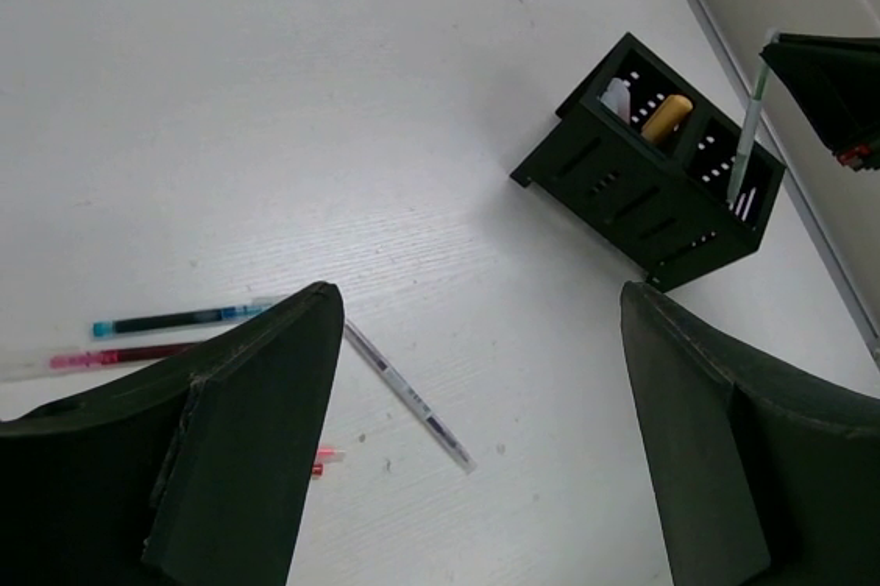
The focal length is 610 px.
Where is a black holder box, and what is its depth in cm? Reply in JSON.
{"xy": [652, 201], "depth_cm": 50.0}
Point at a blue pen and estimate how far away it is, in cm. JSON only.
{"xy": [227, 312], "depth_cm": 42.3}
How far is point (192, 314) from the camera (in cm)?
41.5
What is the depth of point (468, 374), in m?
0.482
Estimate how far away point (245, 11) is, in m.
0.522
